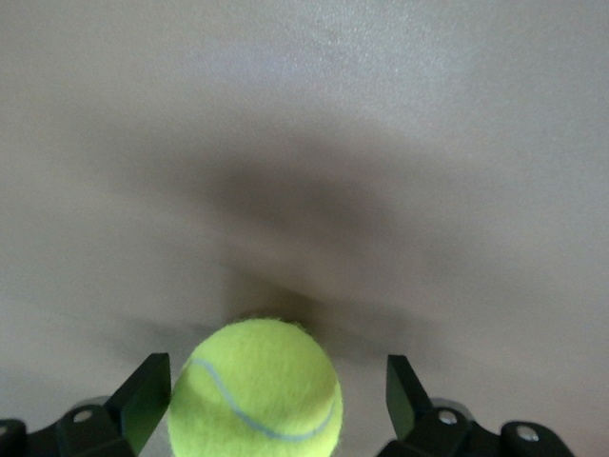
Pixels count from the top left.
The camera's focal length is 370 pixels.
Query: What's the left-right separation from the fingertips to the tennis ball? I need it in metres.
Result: 0.006 to the left
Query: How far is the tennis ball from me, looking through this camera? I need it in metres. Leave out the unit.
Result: 0.120
